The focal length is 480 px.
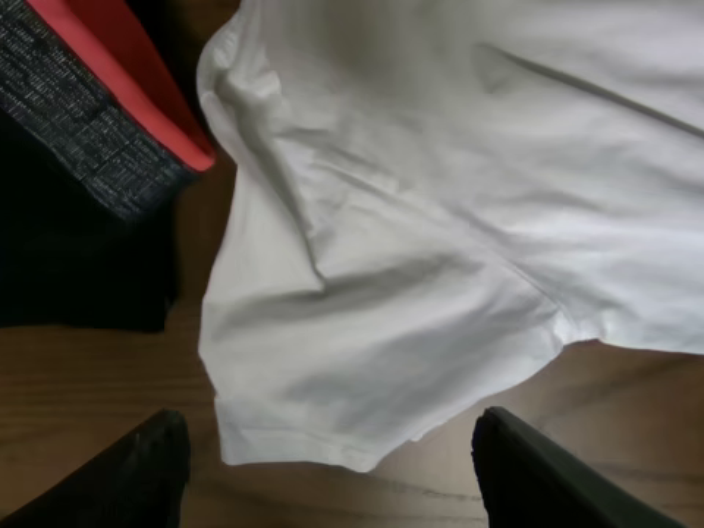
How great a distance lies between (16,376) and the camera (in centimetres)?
27.5

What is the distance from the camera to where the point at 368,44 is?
223mm

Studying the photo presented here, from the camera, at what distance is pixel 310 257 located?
0.794 ft

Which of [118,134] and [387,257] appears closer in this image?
[118,134]

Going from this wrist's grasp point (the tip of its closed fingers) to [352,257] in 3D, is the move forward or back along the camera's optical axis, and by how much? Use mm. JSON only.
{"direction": "forward", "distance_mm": 147}

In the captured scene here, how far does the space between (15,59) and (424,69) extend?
0.164m

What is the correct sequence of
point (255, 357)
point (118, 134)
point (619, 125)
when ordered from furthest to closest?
point (255, 357) → point (619, 125) → point (118, 134)

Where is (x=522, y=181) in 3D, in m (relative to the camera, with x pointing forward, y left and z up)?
(0.227, -0.080, 0.039)

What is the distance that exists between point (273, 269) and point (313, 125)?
0.075m

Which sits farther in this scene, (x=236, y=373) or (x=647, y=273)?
(x=236, y=373)

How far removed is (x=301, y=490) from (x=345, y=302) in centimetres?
11.4

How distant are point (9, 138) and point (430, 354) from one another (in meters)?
0.206

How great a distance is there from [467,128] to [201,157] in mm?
122

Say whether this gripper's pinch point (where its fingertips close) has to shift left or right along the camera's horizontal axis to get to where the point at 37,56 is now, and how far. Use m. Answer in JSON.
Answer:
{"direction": "left", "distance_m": 0.103}

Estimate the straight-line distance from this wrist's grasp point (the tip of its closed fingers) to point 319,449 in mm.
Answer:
182

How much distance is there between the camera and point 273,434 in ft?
0.867

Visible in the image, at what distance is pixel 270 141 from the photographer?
232 millimetres

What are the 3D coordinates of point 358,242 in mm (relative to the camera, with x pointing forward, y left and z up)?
(240, -3, 11)

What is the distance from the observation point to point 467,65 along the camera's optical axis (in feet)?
0.724

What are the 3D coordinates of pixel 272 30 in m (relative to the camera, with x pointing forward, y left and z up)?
(0.225, 0.038, 0.112)

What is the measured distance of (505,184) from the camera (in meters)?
0.228

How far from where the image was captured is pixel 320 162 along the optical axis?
234mm

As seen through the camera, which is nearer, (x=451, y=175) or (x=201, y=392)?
(x=451, y=175)

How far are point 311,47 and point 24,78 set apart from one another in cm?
12.2

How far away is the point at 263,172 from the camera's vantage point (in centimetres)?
23.2

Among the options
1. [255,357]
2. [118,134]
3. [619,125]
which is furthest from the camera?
[255,357]

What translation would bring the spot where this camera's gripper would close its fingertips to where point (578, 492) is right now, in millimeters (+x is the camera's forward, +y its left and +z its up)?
(-33, -34, 5)
